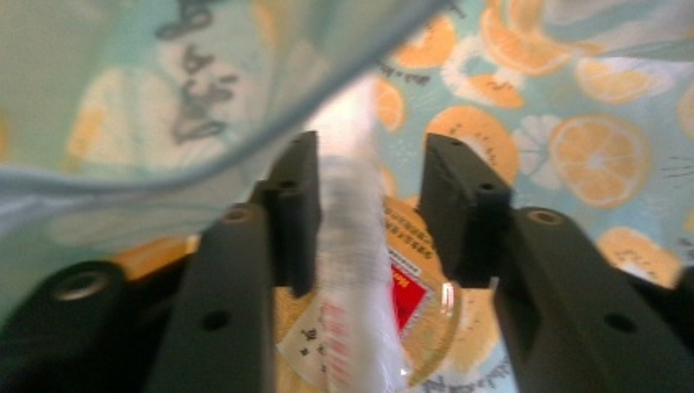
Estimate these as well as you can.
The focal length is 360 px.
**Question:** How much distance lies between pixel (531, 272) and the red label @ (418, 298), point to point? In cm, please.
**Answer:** roughly 6 cm

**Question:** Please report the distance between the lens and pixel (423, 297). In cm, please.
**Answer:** roughly 12 cm

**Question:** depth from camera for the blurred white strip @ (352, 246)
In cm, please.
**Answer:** roughly 11 cm

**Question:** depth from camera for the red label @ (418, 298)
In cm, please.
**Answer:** roughly 12 cm

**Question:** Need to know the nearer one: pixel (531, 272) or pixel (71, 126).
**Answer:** pixel (531, 272)

